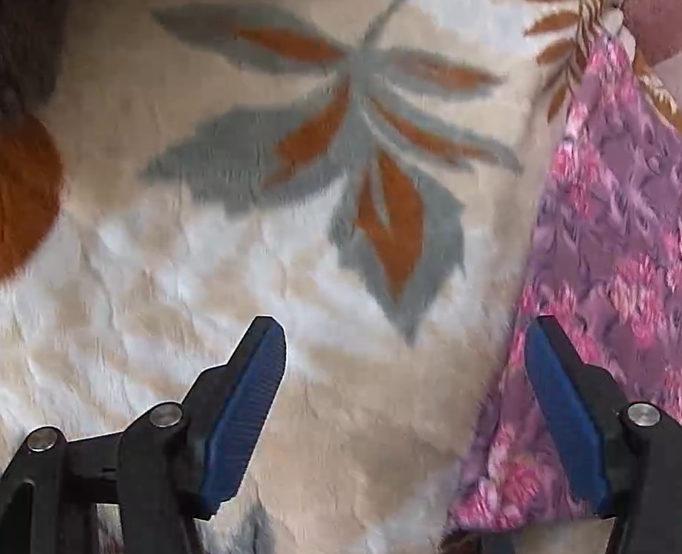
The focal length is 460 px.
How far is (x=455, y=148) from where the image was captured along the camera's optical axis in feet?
0.61

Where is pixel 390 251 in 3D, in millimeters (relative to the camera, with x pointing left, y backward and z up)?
(-18, -169, 9)

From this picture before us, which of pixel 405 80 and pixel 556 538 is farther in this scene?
pixel 556 538

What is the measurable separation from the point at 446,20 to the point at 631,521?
215 millimetres

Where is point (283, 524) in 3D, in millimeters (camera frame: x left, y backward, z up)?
(23, -145, -88)

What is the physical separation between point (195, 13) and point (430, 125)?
109mm

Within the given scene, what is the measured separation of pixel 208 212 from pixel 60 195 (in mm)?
51

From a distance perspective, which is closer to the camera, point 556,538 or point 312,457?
point 312,457

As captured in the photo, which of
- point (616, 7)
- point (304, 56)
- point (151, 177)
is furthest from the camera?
point (616, 7)

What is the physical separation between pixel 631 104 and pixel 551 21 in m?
0.09

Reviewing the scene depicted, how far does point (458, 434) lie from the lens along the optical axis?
175 millimetres

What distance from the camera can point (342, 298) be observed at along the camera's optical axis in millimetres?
159

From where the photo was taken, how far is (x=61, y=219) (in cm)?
12.4

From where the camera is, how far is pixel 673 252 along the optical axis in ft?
0.84

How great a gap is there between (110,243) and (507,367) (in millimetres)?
161

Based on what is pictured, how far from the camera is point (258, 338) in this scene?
0.11 m

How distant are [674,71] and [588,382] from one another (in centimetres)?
43.2

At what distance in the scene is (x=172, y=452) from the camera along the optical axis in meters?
0.07

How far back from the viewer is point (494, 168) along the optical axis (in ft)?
0.64

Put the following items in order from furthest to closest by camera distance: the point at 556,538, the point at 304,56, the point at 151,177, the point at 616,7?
the point at 616,7
the point at 556,538
the point at 304,56
the point at 151,177

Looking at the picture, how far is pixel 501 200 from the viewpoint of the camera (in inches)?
7.66

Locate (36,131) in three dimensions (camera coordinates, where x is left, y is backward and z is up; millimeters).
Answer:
(101, -119, 41)

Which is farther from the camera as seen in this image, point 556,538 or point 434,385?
point 556,538
